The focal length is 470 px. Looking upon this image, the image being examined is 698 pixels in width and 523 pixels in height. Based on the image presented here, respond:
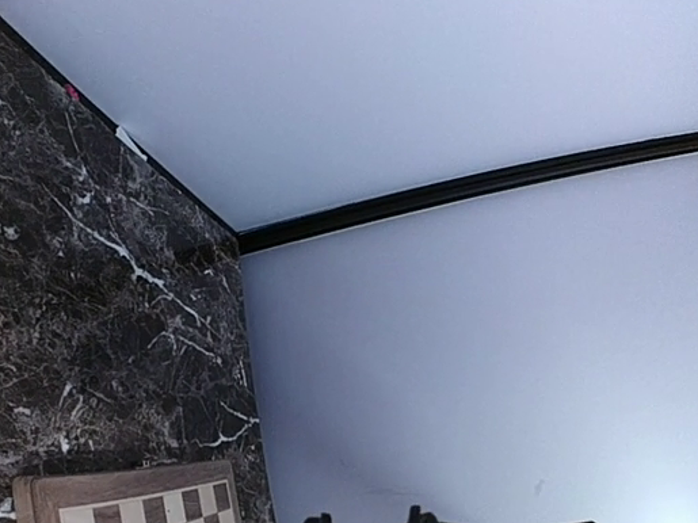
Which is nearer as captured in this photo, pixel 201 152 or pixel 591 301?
pixel 201 152

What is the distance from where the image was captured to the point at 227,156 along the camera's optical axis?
1.992ft

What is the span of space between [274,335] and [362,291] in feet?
0.55

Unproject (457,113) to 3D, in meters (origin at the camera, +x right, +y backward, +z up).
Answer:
(0.147, -0.605, 0.204)

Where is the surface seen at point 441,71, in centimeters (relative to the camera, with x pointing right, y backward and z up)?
(10.9, -52.0, 22.9)

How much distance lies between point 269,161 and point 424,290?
321mm

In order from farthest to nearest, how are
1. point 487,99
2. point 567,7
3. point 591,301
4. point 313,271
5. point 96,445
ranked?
point 313,271
point 591,301
point 487,99
point 567,7
point 96,445

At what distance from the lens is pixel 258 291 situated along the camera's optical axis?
810 mm

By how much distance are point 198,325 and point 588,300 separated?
23.36 inches

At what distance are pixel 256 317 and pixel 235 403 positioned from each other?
0.21 metres

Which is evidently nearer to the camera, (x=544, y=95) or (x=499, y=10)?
(x=499, y=10)

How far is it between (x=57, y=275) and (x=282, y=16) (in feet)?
1.03

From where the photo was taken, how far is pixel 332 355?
744 mm

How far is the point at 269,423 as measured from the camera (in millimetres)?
724

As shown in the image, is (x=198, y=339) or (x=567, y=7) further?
(x=198, y=339)

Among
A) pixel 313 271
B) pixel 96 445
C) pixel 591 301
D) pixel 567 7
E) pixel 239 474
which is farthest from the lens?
pixel 313 271

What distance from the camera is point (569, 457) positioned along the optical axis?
61.1cm

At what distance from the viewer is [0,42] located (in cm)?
28.8

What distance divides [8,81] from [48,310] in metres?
0.20

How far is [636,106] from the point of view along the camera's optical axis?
2.043 ft

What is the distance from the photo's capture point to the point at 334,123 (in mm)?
586

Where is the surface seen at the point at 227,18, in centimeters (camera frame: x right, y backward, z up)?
(-11.7, -39.7, 23.5)

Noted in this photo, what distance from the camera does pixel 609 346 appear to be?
0.66 metres
